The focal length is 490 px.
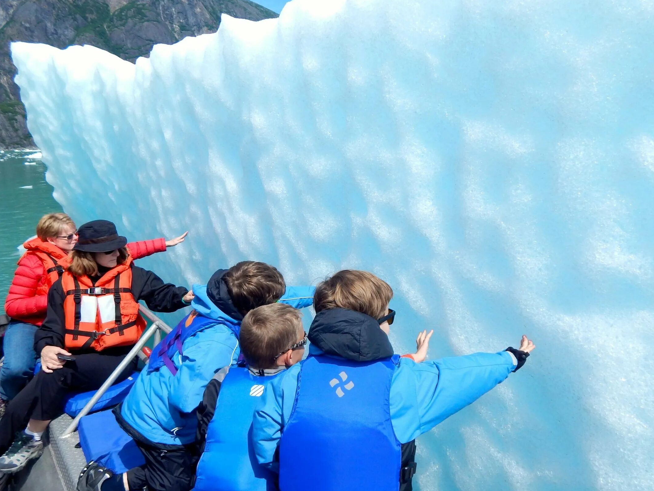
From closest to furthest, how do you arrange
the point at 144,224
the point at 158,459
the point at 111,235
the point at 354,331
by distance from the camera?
the point at 354,331 < the point at 158,459 < the point at 111,235 < the point at 144,224

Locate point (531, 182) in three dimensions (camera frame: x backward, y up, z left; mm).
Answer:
(-1333, 175, -567)

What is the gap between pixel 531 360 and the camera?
4.63 feet

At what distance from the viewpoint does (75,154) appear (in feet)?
15.5

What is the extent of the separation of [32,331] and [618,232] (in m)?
2.58

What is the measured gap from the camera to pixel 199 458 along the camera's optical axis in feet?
4.68

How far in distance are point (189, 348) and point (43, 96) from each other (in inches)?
178

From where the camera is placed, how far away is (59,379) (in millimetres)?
2133

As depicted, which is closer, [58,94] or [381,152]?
[381,152]

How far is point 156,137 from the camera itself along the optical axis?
3325 mm

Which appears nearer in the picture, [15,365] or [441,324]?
[441,324]

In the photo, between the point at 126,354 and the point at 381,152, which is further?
the point at 126,354

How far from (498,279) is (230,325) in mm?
840

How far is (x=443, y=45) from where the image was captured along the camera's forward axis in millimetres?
1510

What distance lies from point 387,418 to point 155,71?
9.43ft

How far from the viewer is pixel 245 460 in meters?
1.27

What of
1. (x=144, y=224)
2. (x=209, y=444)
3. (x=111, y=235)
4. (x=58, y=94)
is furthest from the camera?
(x=58, y=94)

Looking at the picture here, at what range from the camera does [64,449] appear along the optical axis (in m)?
2.13

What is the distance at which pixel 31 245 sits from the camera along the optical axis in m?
2.47

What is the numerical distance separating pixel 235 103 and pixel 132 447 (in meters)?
1.64

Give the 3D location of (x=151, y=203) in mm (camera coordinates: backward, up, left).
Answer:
(-3607, 305, 1274)

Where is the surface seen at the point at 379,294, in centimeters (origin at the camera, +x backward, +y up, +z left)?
(-128, -13, -14)

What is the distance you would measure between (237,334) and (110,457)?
907 millimetres
